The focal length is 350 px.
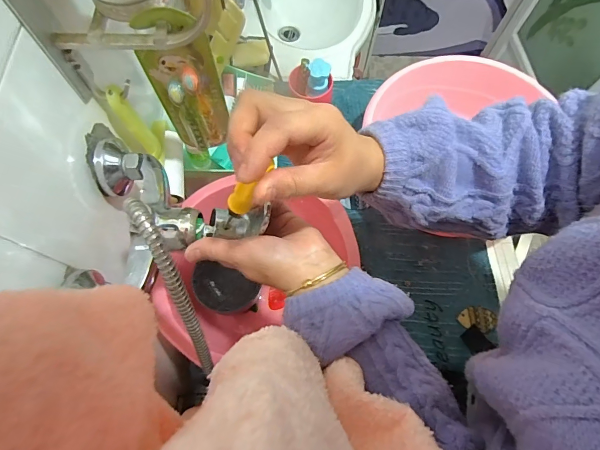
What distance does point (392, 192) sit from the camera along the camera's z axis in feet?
0.927

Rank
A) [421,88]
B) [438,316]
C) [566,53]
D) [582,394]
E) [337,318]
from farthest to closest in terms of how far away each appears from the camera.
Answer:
[566,53], [421,88], [438,316], [337,318], [582,394]

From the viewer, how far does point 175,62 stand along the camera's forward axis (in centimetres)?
33.8

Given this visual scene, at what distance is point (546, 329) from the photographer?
0.209 m

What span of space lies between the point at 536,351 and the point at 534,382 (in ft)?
0.126

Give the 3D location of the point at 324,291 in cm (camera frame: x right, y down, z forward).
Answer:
(1.9, 5.2, 27.6)

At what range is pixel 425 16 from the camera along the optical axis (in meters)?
1.966

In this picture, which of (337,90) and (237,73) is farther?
(337,90)

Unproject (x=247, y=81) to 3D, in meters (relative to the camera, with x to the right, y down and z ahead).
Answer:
(-0.102, -0.282, 0.684)

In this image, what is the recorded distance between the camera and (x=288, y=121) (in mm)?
212

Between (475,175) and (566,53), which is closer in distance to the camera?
(475,175)

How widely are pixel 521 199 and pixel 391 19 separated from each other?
80.19 inches

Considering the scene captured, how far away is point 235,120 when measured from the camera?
0.224 metres

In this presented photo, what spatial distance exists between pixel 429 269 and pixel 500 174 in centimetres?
35.7

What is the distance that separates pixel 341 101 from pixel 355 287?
1.805 ft

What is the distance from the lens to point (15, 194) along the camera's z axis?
25.6 cm

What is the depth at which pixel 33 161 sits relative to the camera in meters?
0.275

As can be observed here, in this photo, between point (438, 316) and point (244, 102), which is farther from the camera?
point (438, 316)

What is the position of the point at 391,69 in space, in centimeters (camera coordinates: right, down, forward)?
(46.5, -78.4, 175.6)

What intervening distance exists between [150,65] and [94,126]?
0.088 meters

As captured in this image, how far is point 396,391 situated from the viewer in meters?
0.254

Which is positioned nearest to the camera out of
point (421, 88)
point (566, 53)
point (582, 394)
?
point (582, 394)

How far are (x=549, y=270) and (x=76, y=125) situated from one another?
1.334 ft
